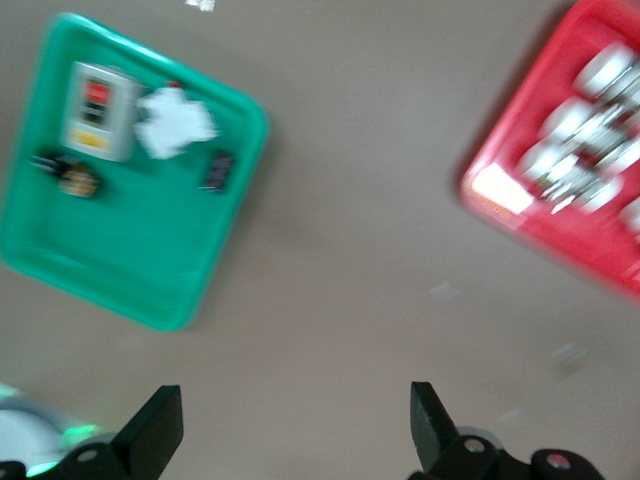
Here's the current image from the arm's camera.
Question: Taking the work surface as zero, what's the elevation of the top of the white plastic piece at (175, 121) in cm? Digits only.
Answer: 3.7

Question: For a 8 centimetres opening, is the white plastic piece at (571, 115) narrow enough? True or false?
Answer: True.

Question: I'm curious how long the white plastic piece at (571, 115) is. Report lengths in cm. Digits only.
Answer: 5.6

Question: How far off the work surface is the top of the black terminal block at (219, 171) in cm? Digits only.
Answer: 2.9

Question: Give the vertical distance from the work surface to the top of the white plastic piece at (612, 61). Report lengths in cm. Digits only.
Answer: 2.6

